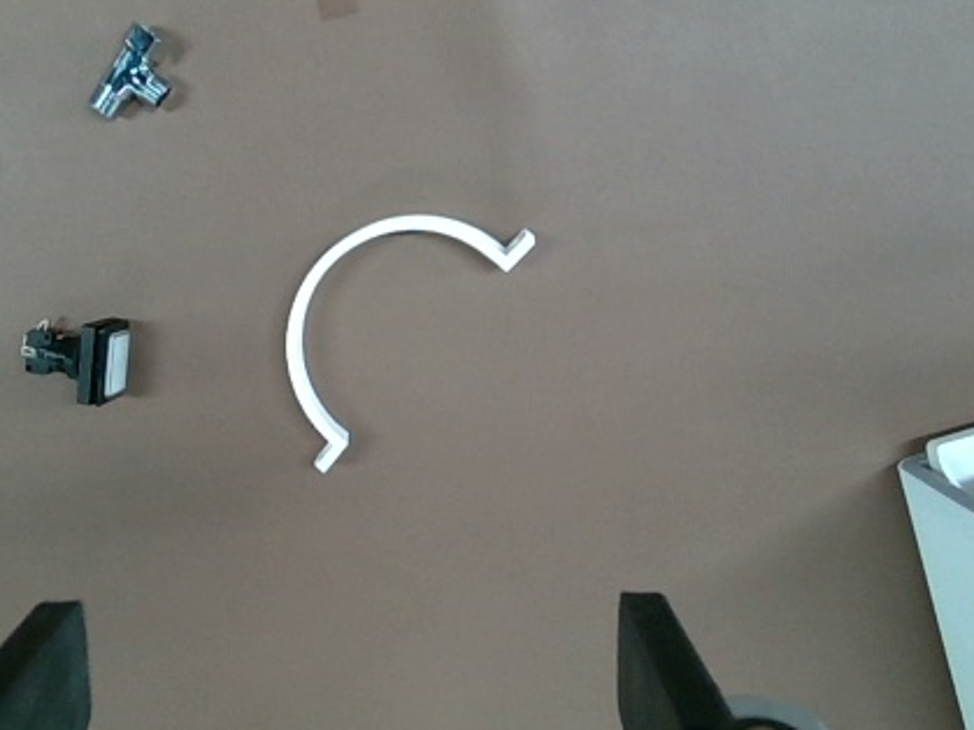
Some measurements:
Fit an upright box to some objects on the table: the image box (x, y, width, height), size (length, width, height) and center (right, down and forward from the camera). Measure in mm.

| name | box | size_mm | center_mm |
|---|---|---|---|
| black electrical connector | [21, 319, 112, 86] | [66, 49, 32] | [-256, -6, 547] |
| white curved plastic part | [286, 214, 249, 260] | [196, 93, 22] | [-69, -36, 561] |

